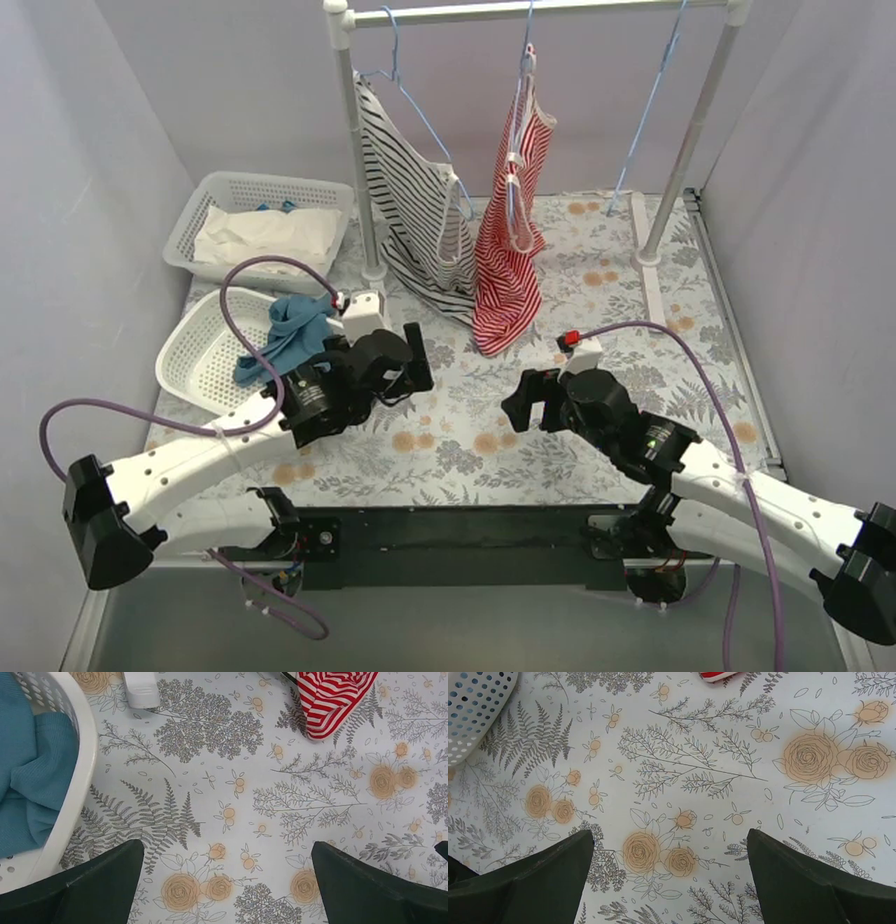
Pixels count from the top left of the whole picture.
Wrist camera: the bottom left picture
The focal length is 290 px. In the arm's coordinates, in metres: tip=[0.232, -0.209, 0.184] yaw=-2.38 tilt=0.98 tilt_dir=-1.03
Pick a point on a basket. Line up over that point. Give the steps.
Basket: at (85, 743)
Going straight down, the gripper lands at: (179, 840)
Error right in the image ≈ -0.080 m
Error up in the image ≈ 0.070 m
Image right, in the arm's axes = (cos(yaw), sin(yaw)) = (cos(-2.38), sin(-2.38)) = (-0.724, -0.690)
Image up, in the arm's axes = (-sin(yaw), cos(yaw)) = (0.690, -0.724)
Move = error right × image right + error up × image up = -0.080 × (-0.724, -0.690) + 0.070 × (0.690, -0.724) = (0.106, 0.005) m
Goal = tip + move = (0.232, -0.209) + (0.106, 0.005) = (0.338, -0.204) m
Length of the move = √(0.106² + 0.005²) = 0.106 m
Already lined up (within 0.02 m)? 0.106 ≥ 0.02, so no
